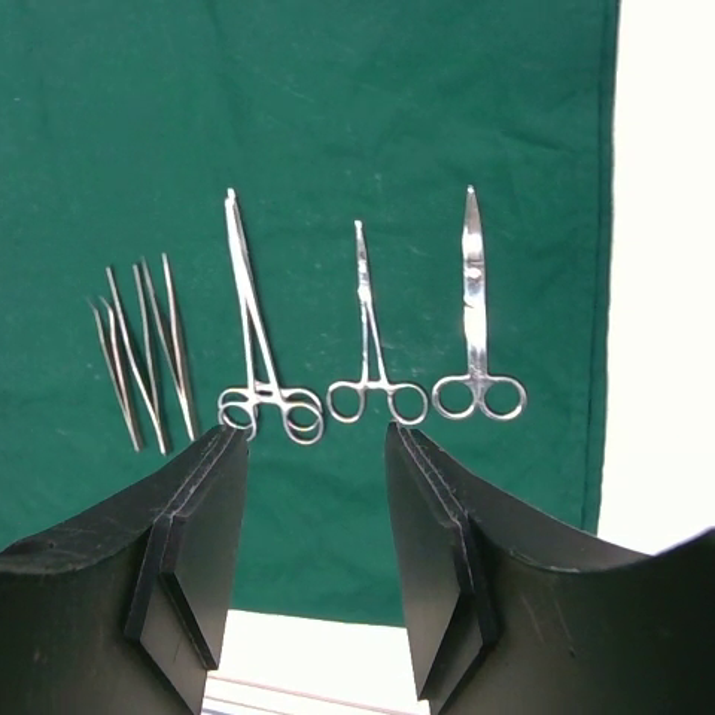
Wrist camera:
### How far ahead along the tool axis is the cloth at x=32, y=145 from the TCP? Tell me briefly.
I'd say 252 millimeters.

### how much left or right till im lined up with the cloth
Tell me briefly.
For the cloth: 174 millimeters left.

